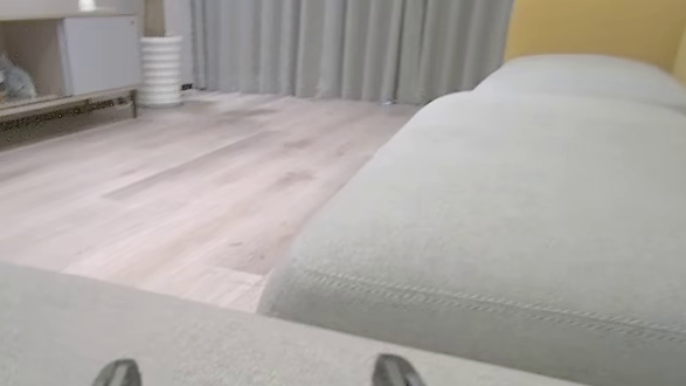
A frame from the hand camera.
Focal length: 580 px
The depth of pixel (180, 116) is 307.9 cm.
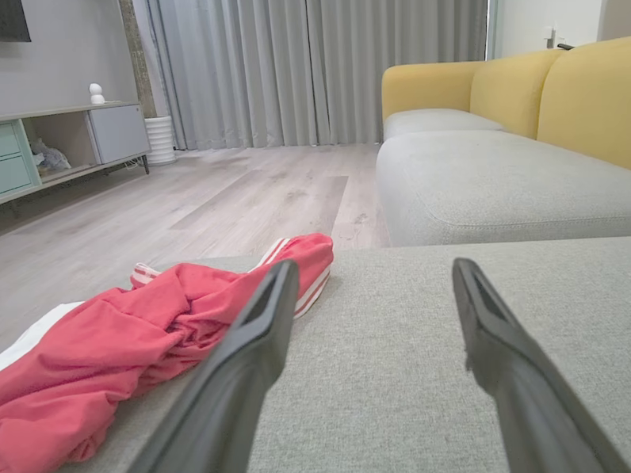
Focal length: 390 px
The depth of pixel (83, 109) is 234.1 cm.
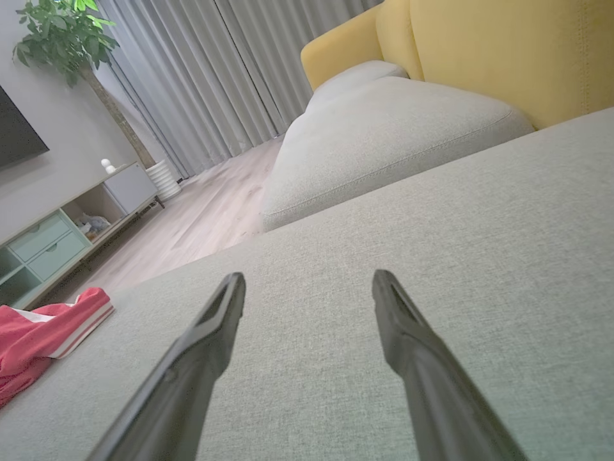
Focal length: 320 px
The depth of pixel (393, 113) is 76.5 cm.
